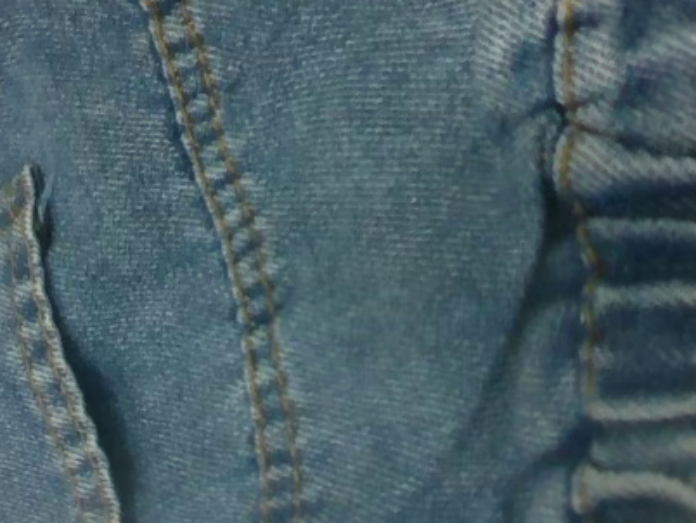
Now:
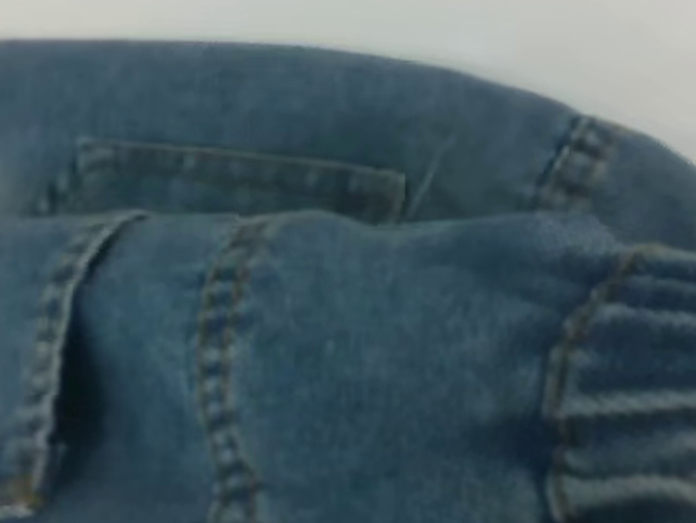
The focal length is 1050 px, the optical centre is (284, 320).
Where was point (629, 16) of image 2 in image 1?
out of view
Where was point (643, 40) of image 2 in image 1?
out of view
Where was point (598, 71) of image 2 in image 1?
out of view
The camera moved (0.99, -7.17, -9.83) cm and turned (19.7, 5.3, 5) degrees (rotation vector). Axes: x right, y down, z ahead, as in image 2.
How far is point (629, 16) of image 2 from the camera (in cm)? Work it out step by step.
Same point in image 1: out of view, so can't triangulate
Estimated depth ≈ 25.9 cm
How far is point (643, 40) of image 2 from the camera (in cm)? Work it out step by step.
Same point in image 1: out of view, so can't triangulate
Estimated depth ≈ 25.7 cm
